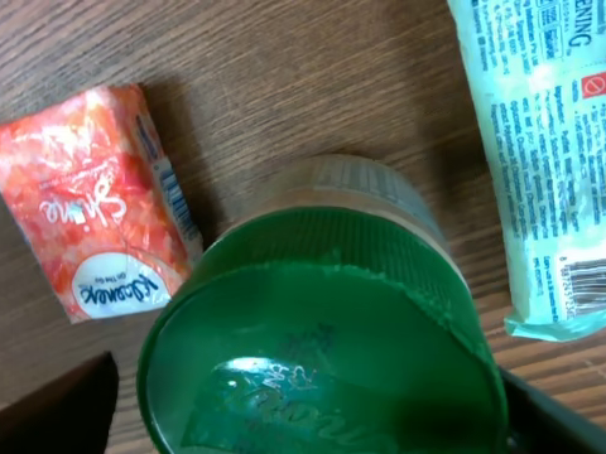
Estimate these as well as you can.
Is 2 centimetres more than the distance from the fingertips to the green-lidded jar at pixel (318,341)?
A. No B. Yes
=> A
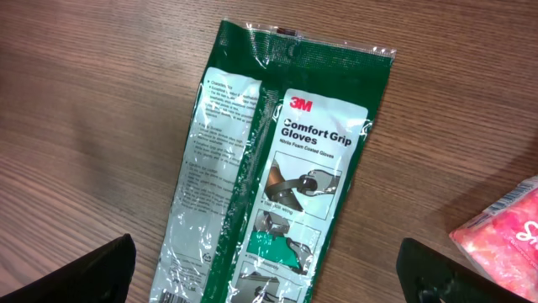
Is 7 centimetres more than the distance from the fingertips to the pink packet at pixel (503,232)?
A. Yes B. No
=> B
